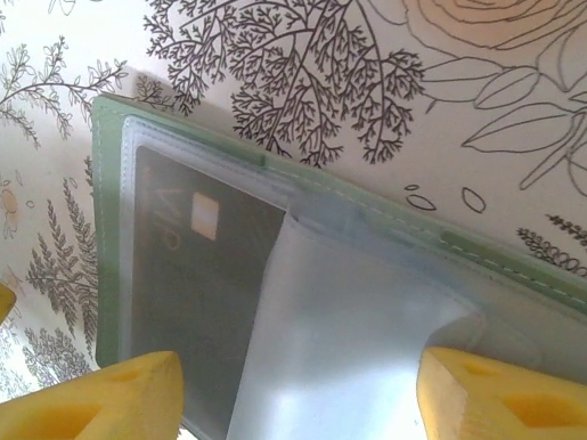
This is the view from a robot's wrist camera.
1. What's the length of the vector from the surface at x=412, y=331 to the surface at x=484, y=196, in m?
0.030 m
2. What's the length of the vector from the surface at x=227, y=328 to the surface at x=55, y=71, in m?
0.108 m
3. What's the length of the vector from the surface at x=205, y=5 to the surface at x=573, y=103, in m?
0.084 m
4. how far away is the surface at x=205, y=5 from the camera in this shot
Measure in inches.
4.2 in
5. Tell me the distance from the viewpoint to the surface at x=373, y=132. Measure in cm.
9.2 cm
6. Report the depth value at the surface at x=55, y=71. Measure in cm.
15.2 cm
